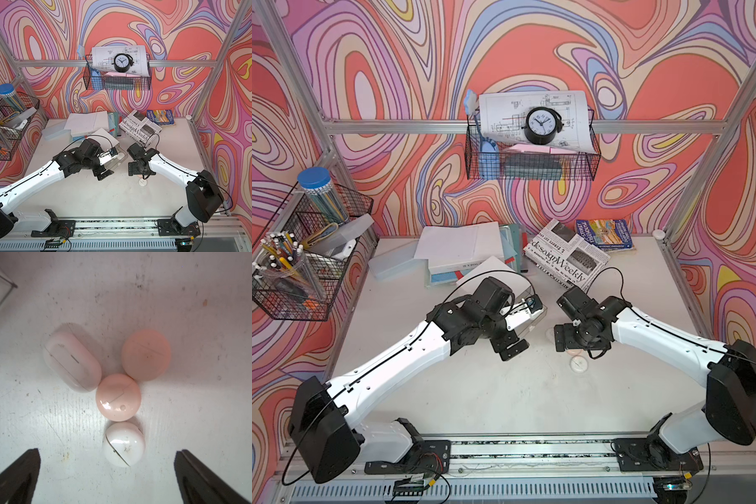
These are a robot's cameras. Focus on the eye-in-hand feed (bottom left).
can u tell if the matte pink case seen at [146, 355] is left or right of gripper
Right.
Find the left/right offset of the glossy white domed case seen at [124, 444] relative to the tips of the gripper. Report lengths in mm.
15 mm to the right.
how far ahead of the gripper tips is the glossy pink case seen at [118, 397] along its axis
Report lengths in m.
0.059 m.
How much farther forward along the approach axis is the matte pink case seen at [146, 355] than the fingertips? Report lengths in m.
0.069 m.
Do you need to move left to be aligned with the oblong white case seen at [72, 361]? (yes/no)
Yes.
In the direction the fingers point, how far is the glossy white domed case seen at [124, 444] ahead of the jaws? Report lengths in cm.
4.6 cm.
